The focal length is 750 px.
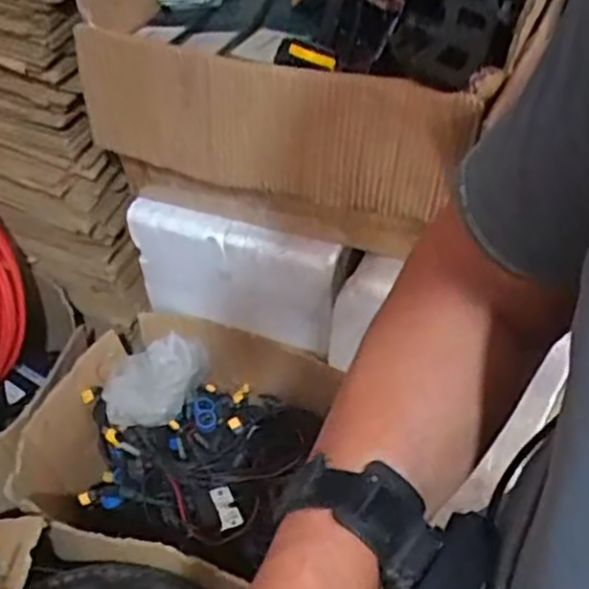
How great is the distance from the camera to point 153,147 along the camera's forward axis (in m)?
0.821

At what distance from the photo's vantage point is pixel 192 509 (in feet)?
3.355

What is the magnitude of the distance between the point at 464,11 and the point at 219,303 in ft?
1.597

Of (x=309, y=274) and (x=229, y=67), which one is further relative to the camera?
(x=309, y=274)

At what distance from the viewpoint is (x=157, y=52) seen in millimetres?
770

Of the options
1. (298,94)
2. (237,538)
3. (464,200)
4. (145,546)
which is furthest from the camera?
(237,538)

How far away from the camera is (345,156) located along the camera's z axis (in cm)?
77.2

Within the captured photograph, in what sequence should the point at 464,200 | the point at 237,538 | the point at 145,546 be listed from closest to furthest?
the point at 464,200 → the point at 145,546 → the point at 237,538

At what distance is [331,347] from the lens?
97.0 cm

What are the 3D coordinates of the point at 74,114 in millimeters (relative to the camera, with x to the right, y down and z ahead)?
(-261, -211, 894)

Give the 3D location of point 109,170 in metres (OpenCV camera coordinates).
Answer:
(-0.242, -0.160, 0.982)

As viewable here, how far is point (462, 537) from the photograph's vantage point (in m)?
0.356

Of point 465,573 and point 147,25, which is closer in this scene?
point 465,573

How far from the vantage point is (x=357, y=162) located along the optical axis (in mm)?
769

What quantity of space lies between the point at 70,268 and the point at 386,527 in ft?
2.821

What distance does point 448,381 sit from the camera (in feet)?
1.161

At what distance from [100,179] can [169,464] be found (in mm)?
403

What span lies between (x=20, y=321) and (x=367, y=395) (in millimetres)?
820

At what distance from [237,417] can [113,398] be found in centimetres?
18.5

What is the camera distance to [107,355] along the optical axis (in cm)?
105.1

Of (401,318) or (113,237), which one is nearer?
(401,318)

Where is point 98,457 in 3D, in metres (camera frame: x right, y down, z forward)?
(-0.296, 0.245, 1.098)

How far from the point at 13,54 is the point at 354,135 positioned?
393mm
